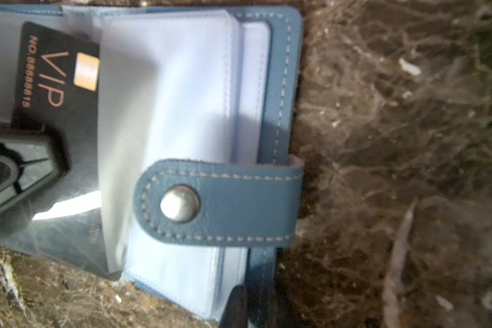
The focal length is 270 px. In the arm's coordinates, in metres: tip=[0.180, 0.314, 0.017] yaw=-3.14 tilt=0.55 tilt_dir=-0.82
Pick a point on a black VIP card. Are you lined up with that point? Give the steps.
Black VIP card: at (53, 87)
Going straight down, the gripper lands at: (257, 290)
Error right in the picture ≈ -0.074 m
Error up in the picture ≈ 0.069 m
Picture right, in the arm's axes = (cos(yaw), sin(yaw)) = (cos(-3.14), sin(-3.14)) = (-1.000, -0.002)
Picture up, in the arm's axes = (-sin(yaw), cos(yaw)) = (0.002, -1.000)
Move = error right · picture right + error up · picture up = -0.074 · (-1.000, -0.002) + 0.069 · (0.002, -1.000) = (0.074, -0.069) m
Goal = tip + move = (0.180, 0.314) + (0.074, -0.069) = (0.254, 0.245) m
Length of the move = √(0.074² + (-0.069)²) = 0.101 m
Lined up (within 0.02 m)? 0.101 ≥ 0.02, so no
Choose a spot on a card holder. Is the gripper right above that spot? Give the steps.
Card holder: at (189, 100)
Going straight down, the gripper lands at: (257, 290)
Error right in the picture ≈ -0.018 m
Error up in the picture ≈ 0.063 m
Picture right, in the arm's axes = (cos(yaw), sin(yaw)) = (cos(-3.14), sin(-3.14)) = (-1.000, -0.002)
Picture up, in the arm's axes = (-sin(yaw), cos(yaw)) = (0.002, -1.000)
Move = error right · picture right + error up · picture up = -0.018 · (-1.000, -0.002) + 0.063 · (0.002, -1.000) = (0.018, -0.063) m
Goal = tip + move = (0.180, 0.314) + (0.018, -0.063) = (0.198, 0.251) m
Length of the move = √(0.018² + (-0.063)²) = 0.066 m
Lined up (within 0.02 m)? 0.066 ≥ 0.02, so no
